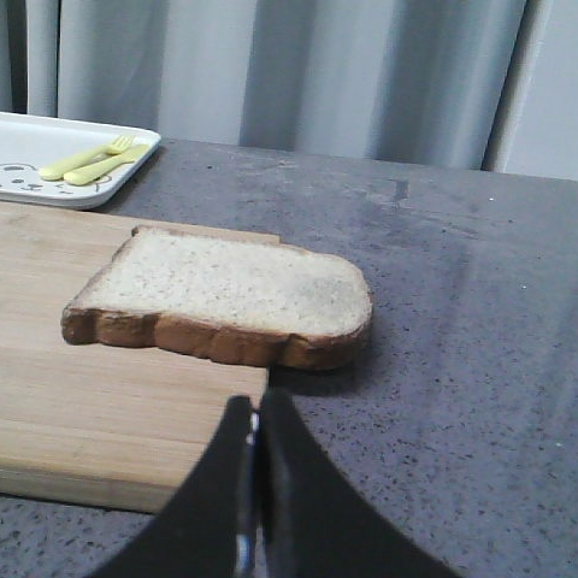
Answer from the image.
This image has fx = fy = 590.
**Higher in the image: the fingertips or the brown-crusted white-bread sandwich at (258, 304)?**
the brown-crusted white-bread sandwich at (258, 304)

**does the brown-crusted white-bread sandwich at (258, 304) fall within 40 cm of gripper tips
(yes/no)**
yes

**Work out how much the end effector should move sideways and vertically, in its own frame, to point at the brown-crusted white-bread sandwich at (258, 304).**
left 0.2 cm; down 4.1 cm

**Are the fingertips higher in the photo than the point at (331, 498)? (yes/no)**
yes

